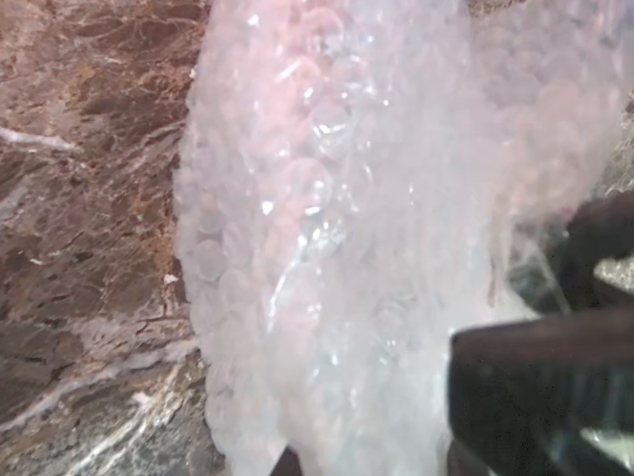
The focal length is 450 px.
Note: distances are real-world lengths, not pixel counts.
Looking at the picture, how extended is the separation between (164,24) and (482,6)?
0.446 feet

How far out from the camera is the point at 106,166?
0.514ft

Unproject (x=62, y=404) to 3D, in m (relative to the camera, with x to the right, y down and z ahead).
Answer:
(-0.076, 0.047, 0.150)

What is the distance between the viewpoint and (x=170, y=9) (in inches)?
6.43

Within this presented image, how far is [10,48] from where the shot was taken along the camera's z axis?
0.15m

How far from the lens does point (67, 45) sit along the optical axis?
0.517 feet

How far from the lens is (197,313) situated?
0.15 meters

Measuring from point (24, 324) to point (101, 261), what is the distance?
26 millimetres

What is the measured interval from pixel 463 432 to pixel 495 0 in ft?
0.60

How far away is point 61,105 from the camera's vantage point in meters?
0.16

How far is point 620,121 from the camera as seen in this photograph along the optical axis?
7.62 inches

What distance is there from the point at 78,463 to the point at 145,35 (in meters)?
0.13

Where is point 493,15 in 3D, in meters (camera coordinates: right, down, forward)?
(0.083, -0.098, 0.195)

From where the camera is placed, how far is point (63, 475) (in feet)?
0.49

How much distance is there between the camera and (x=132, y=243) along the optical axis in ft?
0.51

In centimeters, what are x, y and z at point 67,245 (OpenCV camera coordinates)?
(-7.7, 0.2, 15.3)

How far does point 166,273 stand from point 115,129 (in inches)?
1.90
